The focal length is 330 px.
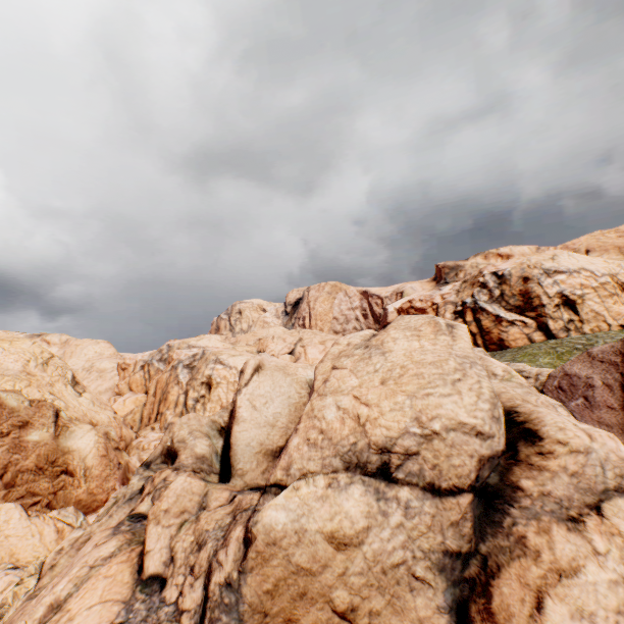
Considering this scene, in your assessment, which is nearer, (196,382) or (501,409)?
(501,409)

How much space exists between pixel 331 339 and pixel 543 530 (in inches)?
2528

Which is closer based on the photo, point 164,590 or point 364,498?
point 364,498

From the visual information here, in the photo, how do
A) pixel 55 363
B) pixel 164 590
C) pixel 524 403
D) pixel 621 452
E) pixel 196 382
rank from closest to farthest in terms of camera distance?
pixel 621 452 → pixel 524 403 → pixel 164 590 → pixel 55 363 → pixel 196 382

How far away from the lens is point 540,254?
55226mm

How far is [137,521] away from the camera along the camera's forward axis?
6048mm

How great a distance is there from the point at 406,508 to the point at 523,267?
5950 cm

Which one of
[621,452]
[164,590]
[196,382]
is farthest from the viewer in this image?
[196,382]

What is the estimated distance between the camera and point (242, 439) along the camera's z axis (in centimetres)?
634

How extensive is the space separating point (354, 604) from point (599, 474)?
2638 millimetres

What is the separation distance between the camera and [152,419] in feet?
167

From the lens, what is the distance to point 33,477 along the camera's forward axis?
24.3 metres

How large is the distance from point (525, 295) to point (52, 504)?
61.9 metres

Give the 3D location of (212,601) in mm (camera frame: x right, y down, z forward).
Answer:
(-1141, 3314, 3760)

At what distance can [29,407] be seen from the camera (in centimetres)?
2614

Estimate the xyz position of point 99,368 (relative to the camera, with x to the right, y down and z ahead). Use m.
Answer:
(-45.46, 12.19, 68.99)

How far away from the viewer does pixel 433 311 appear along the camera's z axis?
61.3 metres

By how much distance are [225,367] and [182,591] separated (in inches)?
1834

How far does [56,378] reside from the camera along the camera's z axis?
34327 mm

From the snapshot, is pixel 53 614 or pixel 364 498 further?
pixel 53 614

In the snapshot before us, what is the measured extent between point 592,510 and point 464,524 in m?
1.08

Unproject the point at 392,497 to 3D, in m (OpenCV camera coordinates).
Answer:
(0.83, 1.94, 3.46)

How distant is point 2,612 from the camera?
925 centimetres
